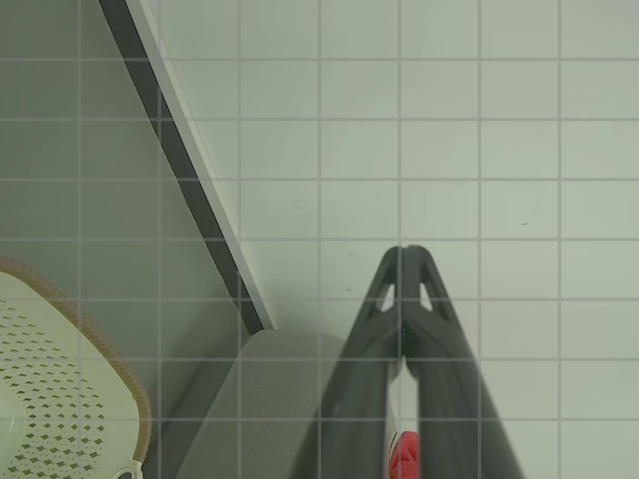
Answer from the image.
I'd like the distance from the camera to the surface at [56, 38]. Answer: Roughly 58.0 cm.
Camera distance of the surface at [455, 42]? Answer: The depth is 52.1 cm.
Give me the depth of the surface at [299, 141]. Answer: Somewhere near 64.7 cm.
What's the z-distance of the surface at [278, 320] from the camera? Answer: I'd estimate 86.8 cm.
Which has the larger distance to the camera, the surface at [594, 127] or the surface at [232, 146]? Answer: The surface at [232, 146] is further away.
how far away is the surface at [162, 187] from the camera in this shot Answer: Roughly 75.6 cm from the viewpoint.
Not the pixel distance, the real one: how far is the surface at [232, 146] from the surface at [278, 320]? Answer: Close to 37.2 cm.
